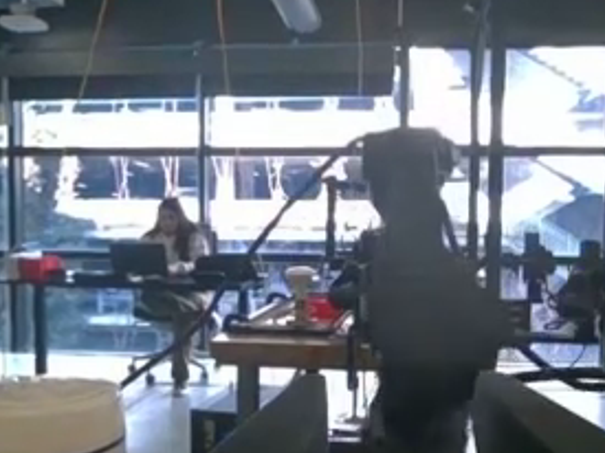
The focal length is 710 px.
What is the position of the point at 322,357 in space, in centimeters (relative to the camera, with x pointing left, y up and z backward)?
(-5.5, -35.1, -188.9)

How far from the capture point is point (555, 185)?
15.396 ft

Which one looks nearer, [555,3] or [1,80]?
[555,3]

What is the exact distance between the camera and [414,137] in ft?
1.93

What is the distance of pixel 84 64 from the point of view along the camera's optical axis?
5.00 metres

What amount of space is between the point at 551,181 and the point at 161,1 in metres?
2.88

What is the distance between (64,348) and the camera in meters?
4.75

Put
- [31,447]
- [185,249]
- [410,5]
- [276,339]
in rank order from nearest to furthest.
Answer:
[31,447], [276,339], [185,249], [410,5]

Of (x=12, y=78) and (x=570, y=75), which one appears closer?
(x=570, y=75)

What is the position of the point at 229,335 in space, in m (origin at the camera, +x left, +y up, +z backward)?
(0.203, -0.311, -2.023)

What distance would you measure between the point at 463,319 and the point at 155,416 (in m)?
3.62

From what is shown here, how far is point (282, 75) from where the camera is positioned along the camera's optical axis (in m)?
4.84

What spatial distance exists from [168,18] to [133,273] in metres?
1.90

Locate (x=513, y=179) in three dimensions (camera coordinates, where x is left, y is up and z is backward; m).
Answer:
(-1.422, 0.314, -4.735)

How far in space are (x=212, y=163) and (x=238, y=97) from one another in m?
0.48

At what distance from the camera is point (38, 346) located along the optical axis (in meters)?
4.63

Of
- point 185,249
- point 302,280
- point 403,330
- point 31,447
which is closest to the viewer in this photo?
point 403,330

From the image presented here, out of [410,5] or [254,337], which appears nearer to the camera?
[254,337]

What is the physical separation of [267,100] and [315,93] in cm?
33.4

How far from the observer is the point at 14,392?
0.46 m

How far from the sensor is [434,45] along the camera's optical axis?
477.8 cm

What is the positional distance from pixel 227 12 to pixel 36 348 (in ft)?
8.38

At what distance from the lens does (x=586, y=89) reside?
464.5 cm
